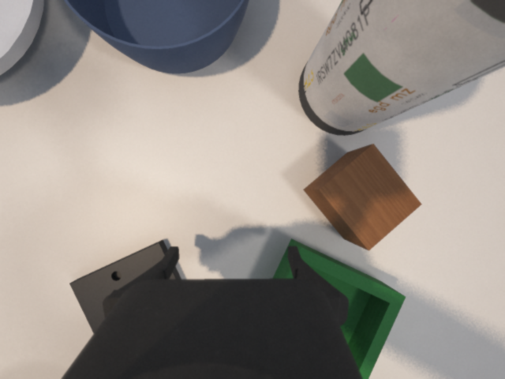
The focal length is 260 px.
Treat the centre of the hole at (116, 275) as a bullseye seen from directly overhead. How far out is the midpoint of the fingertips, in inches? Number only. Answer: 3.2
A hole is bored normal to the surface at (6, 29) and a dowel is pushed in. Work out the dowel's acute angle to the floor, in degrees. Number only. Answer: 90
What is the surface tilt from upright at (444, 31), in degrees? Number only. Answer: 0
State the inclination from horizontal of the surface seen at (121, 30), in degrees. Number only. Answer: 0
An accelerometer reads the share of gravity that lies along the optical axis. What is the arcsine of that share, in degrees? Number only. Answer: 86
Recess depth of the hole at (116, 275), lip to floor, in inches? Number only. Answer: 0.2
